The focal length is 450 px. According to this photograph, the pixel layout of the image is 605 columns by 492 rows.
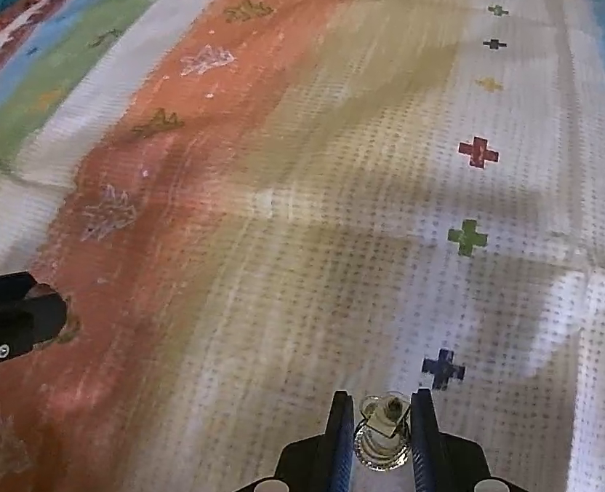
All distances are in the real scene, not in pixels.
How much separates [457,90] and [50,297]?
0.230m

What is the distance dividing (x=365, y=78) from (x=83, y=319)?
0.204 m

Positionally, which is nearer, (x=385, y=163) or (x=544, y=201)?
(x=544, y=201)

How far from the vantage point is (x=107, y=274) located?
0.695 ft

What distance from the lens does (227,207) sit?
0.711 ft

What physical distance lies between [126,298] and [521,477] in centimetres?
18.5

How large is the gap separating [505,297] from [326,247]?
0.258 feet

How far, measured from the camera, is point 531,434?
0.442 ft

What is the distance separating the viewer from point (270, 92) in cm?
26.2

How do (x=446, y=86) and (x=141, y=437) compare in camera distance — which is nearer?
(x=141, y=437)

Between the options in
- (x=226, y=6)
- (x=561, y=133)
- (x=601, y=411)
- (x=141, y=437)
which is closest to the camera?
(x=601, y=411)

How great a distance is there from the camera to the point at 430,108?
0.757 ft

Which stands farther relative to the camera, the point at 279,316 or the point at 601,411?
the point at 279,316

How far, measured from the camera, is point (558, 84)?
0.234 metres

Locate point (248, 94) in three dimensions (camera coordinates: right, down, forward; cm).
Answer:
(-3.6, -9.3, 26.5)

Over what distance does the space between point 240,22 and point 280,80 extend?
0.096 metres

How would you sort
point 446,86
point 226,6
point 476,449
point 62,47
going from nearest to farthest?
1. point 476,449
2. point 446,86
3. point 226,6
4. point 62,47

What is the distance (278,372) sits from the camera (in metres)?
0.169

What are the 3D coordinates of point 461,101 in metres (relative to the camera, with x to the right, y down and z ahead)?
(0.085, -0.083, 0.231)

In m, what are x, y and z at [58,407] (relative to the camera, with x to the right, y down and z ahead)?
(-0.118, 0.069, 0.178)

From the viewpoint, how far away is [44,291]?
16.2cm

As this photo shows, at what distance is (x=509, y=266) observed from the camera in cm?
17.0

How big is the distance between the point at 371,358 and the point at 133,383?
10.3cm
